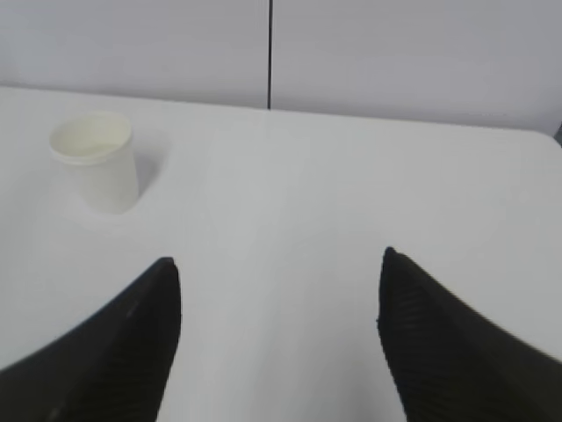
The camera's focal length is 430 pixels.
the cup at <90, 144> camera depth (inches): 17.5
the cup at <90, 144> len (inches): 3.8
